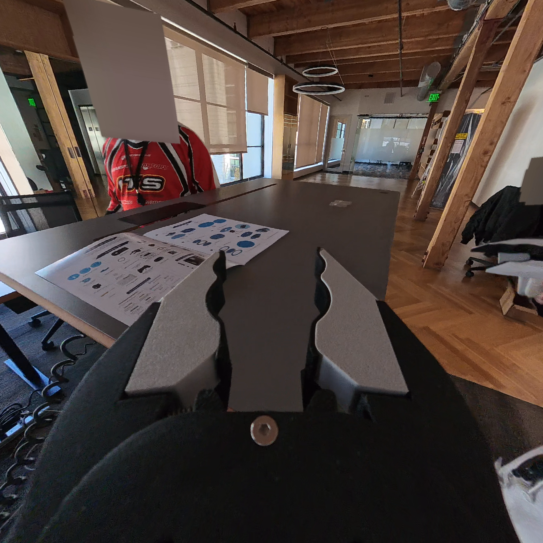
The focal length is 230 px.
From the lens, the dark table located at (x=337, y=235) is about 58.2 centimeters away.
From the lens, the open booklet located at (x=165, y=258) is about 40.3 centimeters away.
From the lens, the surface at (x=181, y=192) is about 102.3 centimeters away.
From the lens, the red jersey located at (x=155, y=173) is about 94.6 centimeters away.
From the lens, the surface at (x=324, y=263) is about 11.6 centimeters away.
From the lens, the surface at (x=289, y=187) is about 112.2 centimeters away.
